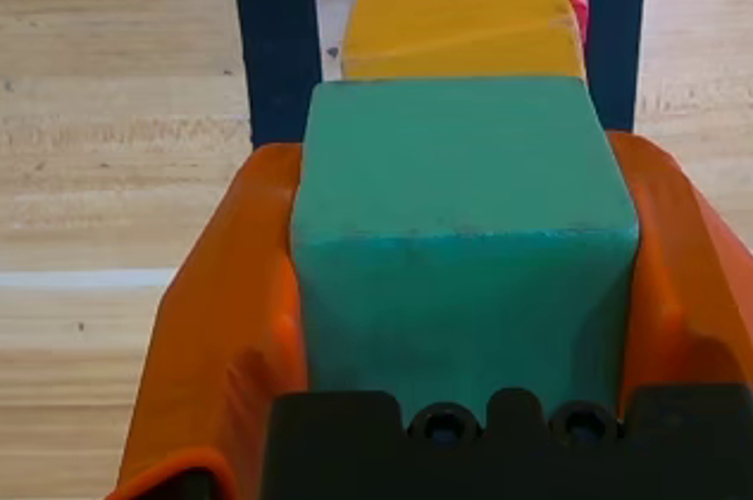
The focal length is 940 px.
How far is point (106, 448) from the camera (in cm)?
30.3
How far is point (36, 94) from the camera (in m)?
0.25
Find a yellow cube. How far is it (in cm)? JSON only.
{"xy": [499, 20], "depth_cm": 16.7}
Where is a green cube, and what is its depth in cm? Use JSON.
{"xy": [468, 222], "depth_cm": 11.6}
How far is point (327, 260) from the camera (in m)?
0.12
